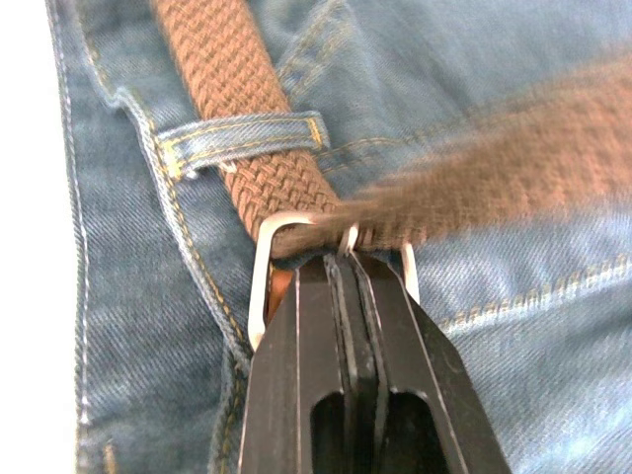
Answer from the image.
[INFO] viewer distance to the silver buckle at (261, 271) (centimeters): 9.0
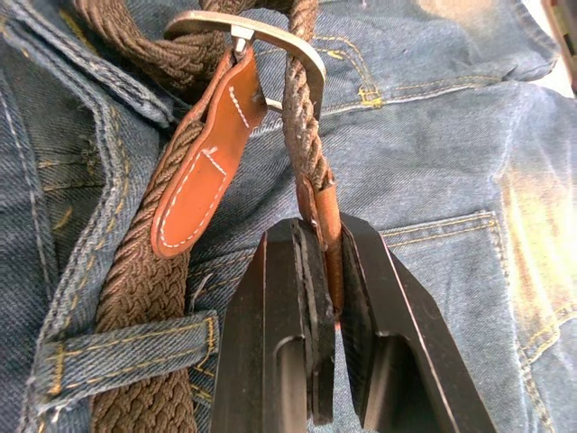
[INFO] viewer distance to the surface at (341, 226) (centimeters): 8.0
